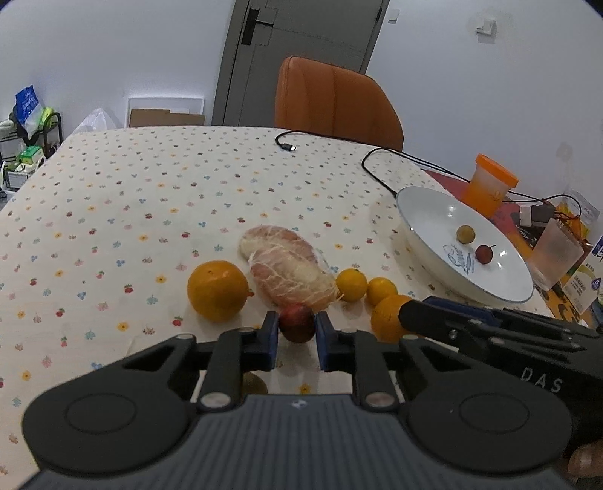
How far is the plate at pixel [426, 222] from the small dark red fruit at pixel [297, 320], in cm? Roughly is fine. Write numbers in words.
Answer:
twenty-seven centimetres
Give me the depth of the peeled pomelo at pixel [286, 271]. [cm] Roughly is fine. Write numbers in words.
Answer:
nineteen centimetres
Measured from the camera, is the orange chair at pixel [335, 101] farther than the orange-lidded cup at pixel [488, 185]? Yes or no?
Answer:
yes
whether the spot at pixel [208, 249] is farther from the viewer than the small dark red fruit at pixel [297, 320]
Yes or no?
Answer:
yes
